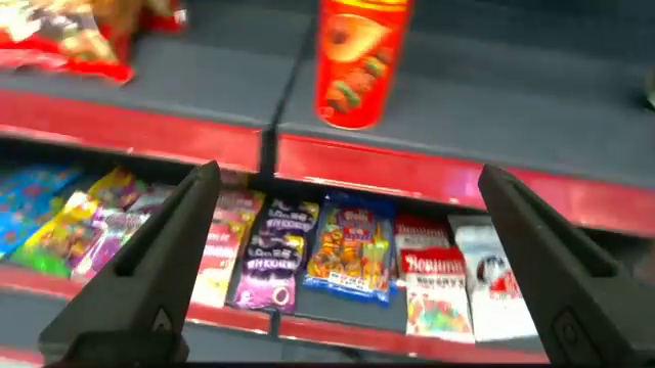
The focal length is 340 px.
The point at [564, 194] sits 30 centimeters from the camera.
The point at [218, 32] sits 43 centimeters from the camera.
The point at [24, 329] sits 87 centimeters from the camera.
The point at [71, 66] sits 33 centimeters from the camera.
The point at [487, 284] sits 63 centimeters from the camera.
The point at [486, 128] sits 33 centimeters from the camera.
